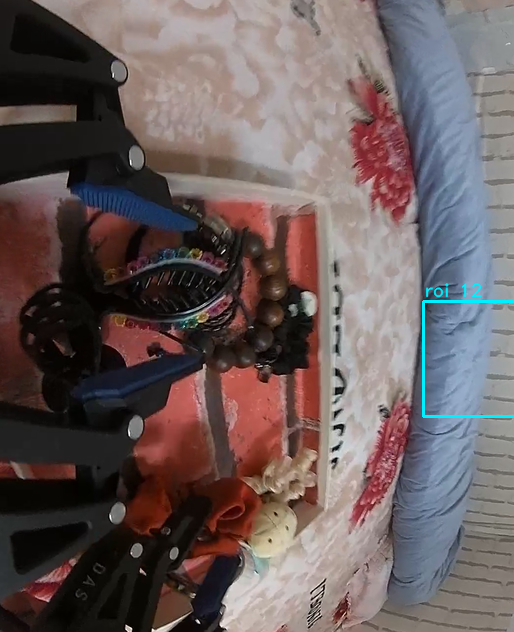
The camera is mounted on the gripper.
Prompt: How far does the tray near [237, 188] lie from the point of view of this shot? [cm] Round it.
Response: 17

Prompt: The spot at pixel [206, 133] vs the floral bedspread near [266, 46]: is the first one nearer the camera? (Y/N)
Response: Y.

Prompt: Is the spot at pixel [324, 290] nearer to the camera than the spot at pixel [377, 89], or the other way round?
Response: spot at pixel [324, 290]

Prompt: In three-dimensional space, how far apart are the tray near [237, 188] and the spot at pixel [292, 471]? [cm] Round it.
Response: 22

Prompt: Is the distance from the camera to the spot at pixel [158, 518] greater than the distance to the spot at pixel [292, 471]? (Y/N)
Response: N.

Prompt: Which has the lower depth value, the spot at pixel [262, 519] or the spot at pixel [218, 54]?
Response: spot at pixel [218, 54]

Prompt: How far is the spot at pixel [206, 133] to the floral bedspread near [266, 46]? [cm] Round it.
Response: 14

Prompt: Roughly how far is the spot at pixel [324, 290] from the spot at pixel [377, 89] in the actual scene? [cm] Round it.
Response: 42

